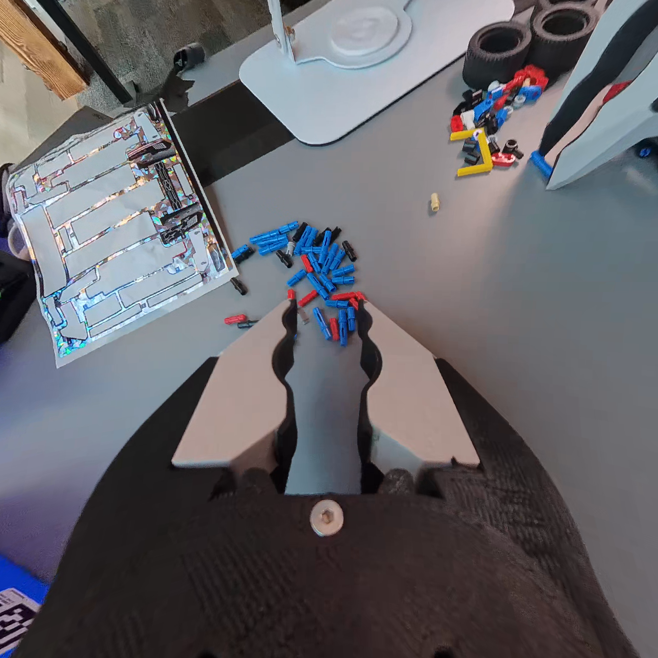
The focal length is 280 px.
7 cm: is the spot at (608,246) farther than that from the camera?
yes
Guess how far the sticker sheet at (113,231) is from the lens. Answer in cm.
22.9 cm
I'd like to know which is nearer the camera: the spot at (602,551) or the spot at (103,111).
the spot at (602,551)
